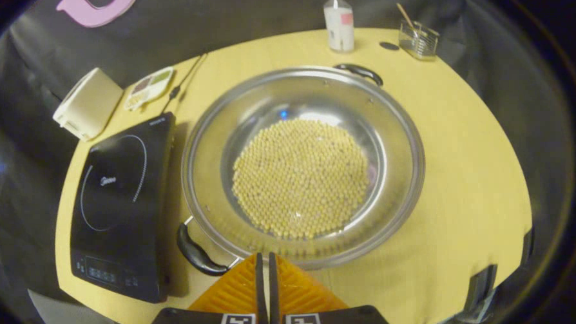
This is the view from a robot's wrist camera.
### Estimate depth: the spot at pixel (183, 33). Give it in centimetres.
Close to 43.0 cm.

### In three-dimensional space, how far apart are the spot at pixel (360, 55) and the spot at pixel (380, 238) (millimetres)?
Estimated: 446 mm.

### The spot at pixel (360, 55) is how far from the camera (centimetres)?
Roughly 41.0 cm from the viewpoint.

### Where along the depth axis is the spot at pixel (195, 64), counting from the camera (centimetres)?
It's roughly 49.0 cm from the lens.

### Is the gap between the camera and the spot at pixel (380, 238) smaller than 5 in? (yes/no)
No.

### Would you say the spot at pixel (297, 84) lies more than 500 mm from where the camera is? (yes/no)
No.

